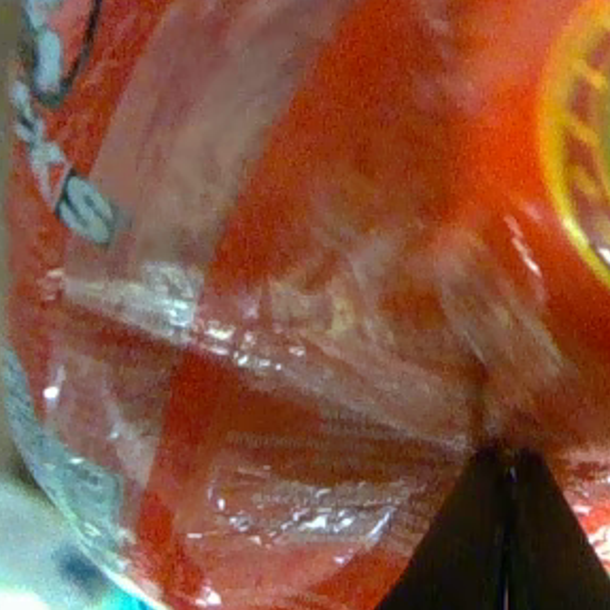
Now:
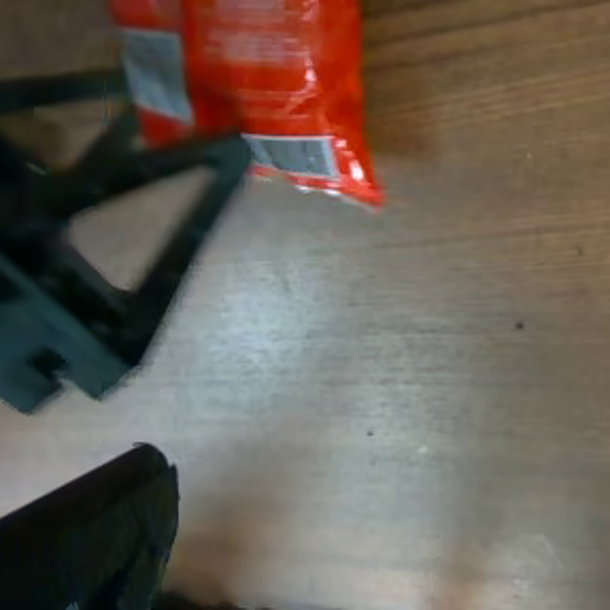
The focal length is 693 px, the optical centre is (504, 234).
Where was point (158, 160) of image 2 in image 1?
moved
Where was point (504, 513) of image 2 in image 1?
out of view
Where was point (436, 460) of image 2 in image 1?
out of view
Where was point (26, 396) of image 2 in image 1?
out of view
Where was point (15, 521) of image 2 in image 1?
on the gripper
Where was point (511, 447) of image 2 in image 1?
out of view
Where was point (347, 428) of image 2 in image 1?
out of view
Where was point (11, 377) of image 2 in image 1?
out of view
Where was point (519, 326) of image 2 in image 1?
out of view
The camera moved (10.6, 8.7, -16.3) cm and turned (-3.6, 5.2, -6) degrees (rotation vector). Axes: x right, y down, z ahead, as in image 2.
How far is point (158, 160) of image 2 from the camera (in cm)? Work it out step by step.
Match in image 1: it moved, so can't triangulate
Depth ≈ 20.3 cm
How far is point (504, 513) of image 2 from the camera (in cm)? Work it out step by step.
Match in image 1: out of view, so can't triangulate
Depth ≈ 32.5 cm
